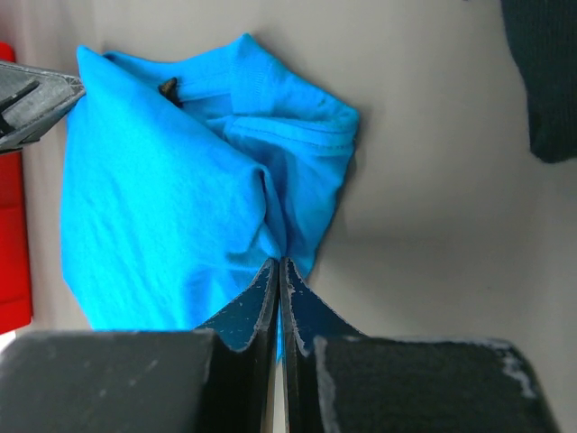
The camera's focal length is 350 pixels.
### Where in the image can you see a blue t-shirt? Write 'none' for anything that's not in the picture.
[153, 225]

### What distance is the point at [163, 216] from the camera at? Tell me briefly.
The camera is 19.6 centimetres from the point at [163, 216].

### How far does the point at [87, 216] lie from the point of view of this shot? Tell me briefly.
Estimated at 27.0 centimetres.

